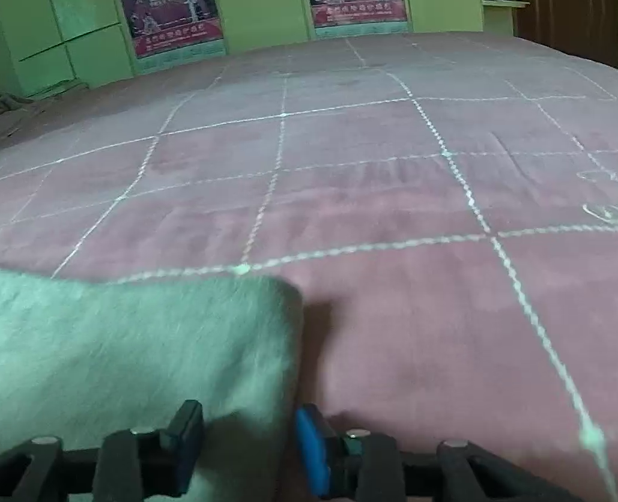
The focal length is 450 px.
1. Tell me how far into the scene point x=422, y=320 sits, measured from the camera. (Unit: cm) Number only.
20.1
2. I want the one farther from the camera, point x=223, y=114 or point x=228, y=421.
point x=223, y=114
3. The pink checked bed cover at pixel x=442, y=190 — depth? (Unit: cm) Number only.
31.2
